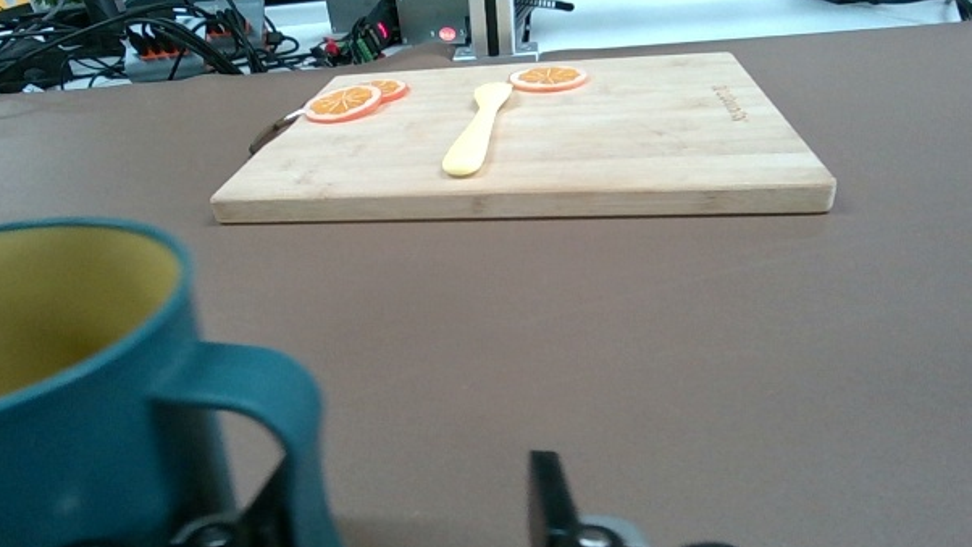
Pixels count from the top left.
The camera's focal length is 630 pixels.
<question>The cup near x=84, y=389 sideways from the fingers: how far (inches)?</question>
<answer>left 1.9</answer>
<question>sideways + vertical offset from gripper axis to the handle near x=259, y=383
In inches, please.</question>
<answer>left 1.1, up 1.8</answer>
